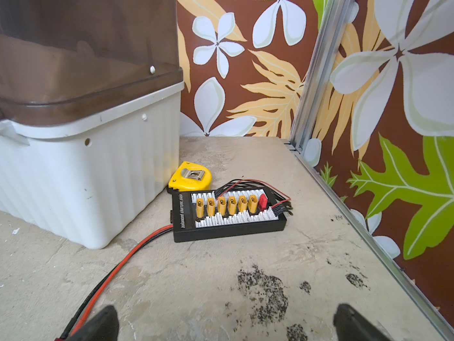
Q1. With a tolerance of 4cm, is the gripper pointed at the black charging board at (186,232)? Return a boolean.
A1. False

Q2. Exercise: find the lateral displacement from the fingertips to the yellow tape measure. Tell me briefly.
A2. 4.3cm to the left, more or less.

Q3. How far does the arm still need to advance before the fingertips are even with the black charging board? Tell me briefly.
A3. Around 13.9cm to go.

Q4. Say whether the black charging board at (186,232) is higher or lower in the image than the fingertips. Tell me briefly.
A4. The black charging board at (186,232) is higher in the image.

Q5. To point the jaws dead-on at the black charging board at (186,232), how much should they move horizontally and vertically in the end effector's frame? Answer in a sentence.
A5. Move the gripper 4.2cm to the left and 6.1cm down.

